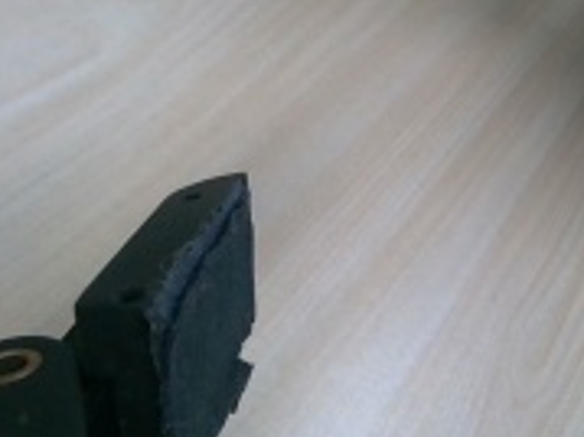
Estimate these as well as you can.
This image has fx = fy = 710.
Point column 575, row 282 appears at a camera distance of 0.250 meters.
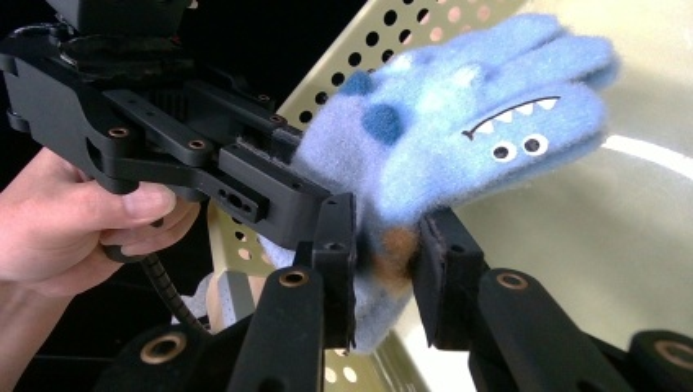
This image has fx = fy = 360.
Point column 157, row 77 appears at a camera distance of 0.146 meters.
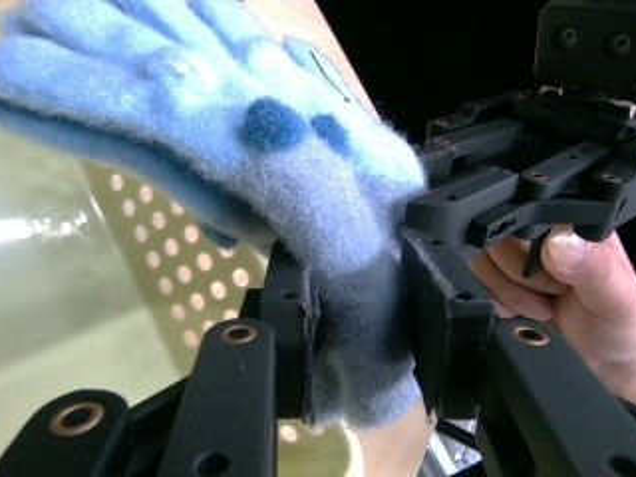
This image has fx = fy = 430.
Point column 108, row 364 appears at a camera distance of 0.206 meters.
